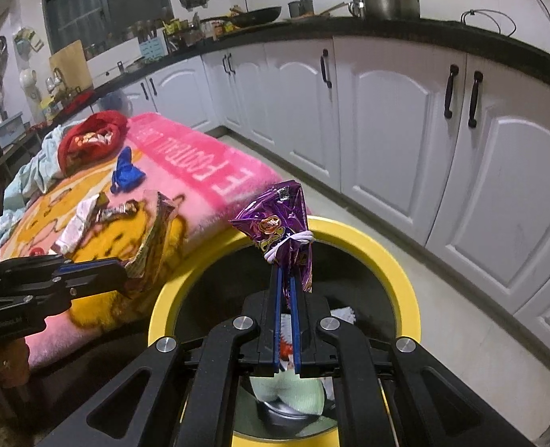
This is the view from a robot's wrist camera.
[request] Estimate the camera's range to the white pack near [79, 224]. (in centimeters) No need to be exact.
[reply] 28 centimeters.
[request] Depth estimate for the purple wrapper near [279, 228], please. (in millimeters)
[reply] 142 millimeters.
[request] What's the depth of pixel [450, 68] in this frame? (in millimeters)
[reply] 326 millimeters.
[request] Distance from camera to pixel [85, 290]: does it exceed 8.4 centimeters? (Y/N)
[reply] Y.
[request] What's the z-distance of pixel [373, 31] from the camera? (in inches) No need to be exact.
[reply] 16 inches.
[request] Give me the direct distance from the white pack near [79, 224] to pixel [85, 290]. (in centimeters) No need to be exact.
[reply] 24 centimeters.
